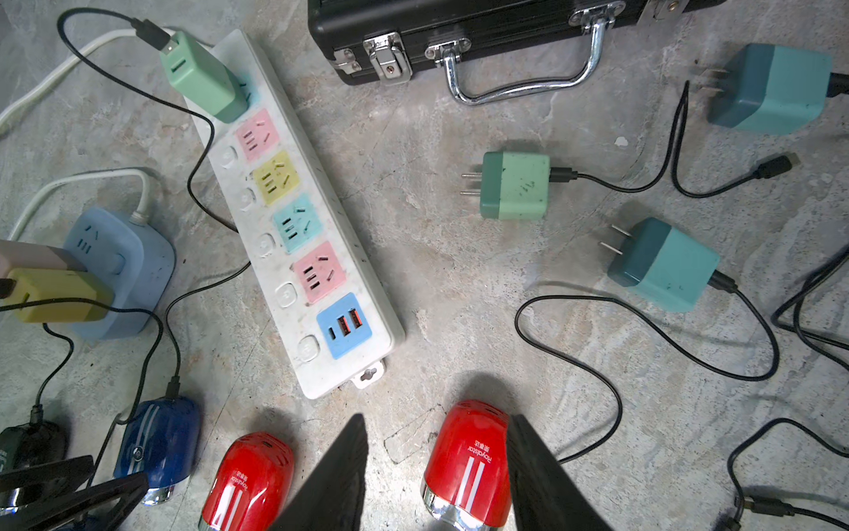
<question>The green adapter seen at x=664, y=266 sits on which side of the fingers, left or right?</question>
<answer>Pretty sure it's right.</answer>
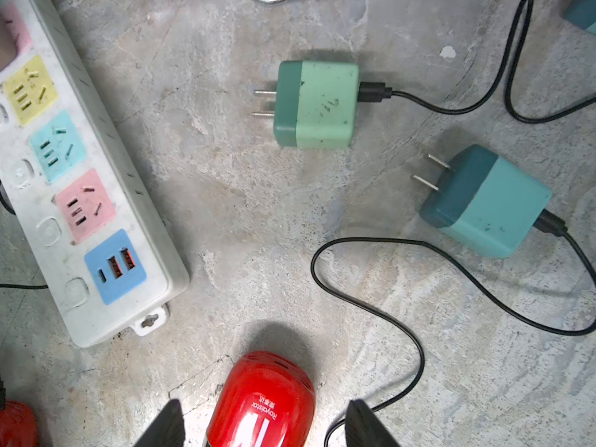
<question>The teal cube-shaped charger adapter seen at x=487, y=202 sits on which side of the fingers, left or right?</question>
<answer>Pretty sure it's right.</answer>
